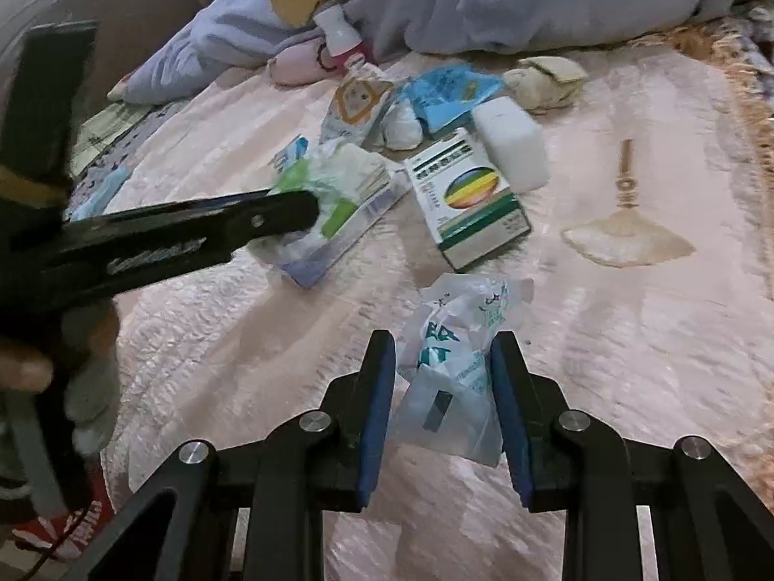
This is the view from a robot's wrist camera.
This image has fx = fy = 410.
Query: Which one is less deep in the scene, the blue wrapper or the white block?
Result: the white block
Query: Ignore everything else; how wide is the medicine box? Roughly is fine. Write numbers in words.
Result: two inches
Query: How far is the medicine box at (470, 195) to the blue wrapper at (443, 89)? Roughly is fine. Write numbers in words.
Result: seven inches
Query: What's the range from the camera to the medicine box? Roughly is fine. Write numbers in words.
Result: nine inches
